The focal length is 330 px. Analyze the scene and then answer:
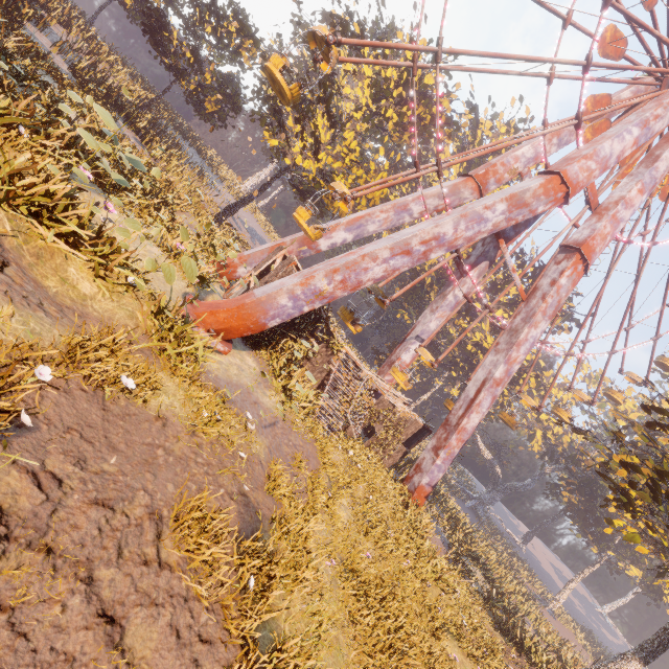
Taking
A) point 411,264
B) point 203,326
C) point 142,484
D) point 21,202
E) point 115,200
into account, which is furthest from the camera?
point 411,264

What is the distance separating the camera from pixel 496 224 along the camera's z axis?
14.2m

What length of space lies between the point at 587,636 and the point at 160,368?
7105cm

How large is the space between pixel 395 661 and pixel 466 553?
71.5 ft

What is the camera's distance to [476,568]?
2397 centimetres

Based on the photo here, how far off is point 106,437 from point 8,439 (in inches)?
53.5

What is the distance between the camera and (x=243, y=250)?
99.5 feet

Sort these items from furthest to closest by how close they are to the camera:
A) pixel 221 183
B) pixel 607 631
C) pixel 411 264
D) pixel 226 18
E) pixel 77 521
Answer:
pixel 607 631, pixel 221 183, pixel 226 18, pixel 411 264, pixel 77 521

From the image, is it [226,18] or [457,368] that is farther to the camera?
[457,368]

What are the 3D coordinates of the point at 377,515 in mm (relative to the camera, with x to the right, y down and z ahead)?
(1744, 7290, 13445)

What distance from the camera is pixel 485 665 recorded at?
35.9 ft

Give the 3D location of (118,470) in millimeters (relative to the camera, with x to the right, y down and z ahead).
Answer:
(-3088, 1951, 4785)

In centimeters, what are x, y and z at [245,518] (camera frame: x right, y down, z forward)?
(-170, 350, 635)

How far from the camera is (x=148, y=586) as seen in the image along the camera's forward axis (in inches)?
157

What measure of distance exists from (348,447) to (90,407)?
1235cm

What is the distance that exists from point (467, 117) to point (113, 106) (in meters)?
45.0

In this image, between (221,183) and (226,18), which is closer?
(226,18)

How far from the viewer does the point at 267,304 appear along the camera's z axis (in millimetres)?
11930

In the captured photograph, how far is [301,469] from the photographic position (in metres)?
10.7

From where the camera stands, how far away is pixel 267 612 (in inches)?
203

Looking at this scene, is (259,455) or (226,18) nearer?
(259,455)

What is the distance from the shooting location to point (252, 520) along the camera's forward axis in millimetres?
6500

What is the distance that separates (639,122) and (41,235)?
908 inches
